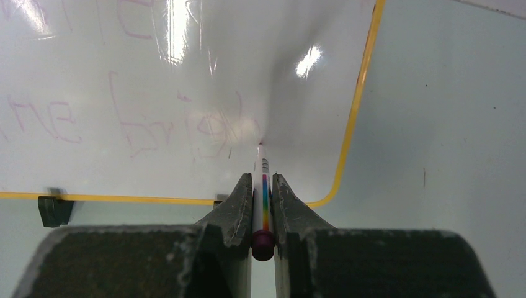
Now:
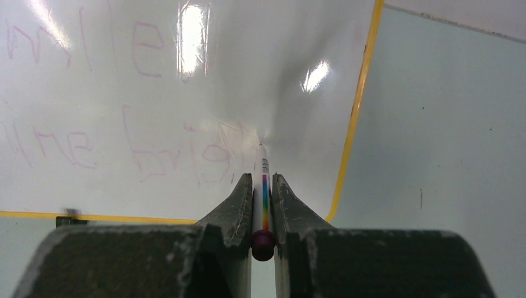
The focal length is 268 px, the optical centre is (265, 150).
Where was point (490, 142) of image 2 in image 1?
[493, 121]
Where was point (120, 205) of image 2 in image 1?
[108, 184]
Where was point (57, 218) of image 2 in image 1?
[40, 198]
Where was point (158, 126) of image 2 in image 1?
[149, 95]
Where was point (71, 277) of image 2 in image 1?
on the gripper
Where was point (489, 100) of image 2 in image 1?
[493, 79]
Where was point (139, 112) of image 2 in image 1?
[127, 79]
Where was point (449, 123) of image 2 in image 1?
[452, 101]
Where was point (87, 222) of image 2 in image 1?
[74, 203]
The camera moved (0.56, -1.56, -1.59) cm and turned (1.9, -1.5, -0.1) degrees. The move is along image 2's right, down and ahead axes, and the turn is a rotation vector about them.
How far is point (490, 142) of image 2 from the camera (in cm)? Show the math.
Same point in image 1: (493, 121)
Lens distortion: small
With the camera's turn undone = (493, 121) rotated by (-1.9, 1.5, 0.1) degrees = (505, 130)
Shift in x = 505 - 490 = 15 px
Pixels from centre = 505 - 265 = 240 px
Depth = (focal length × move right - pixels from centre × move ahead) / shift = (268 × 0.56 - 240 × (-1.59)) / 15 = (150.08 - (-381.6)) / 15 = 531.68 / 15 = 35.4 cm
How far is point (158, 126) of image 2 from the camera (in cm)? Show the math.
Same point in image 1: (149, 95)
Lens distortion: small
With the camera's turn undone = (149, 95) rotated by (-1.9, 1.5, 0.1) degrees = (158, 105)
Shift in y = 105 - 126 = -21 px
Pixels from centre = 105 - 150 = -45 px
Depth = (focal length × move down - pixels from centre × move ahead) / shift = (268 × (-1.56) - (-45) × (-1.59)) / (-21) = (-418.08 - 71.55) / (-21) = -489.63 / (-21) = 23.3 cm
